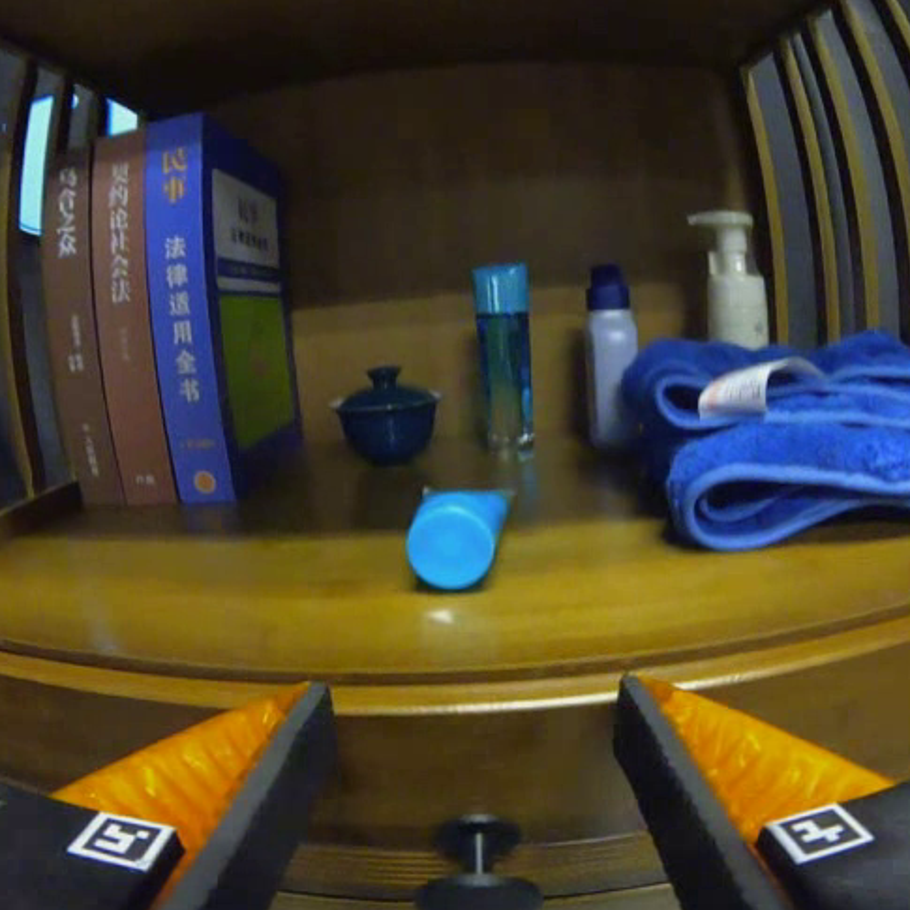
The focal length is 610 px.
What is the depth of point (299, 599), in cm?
21.4
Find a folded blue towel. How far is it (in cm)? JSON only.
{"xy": [824, 434], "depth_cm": 21.1}
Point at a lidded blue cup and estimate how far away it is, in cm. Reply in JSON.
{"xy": [387, 417], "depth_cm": 38.5}
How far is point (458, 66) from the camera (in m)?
0.427
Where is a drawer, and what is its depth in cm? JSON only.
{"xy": [477, 790], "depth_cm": 14.7}
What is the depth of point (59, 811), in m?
0.063
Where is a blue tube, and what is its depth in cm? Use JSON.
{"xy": [458, 539], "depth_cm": 21.4}
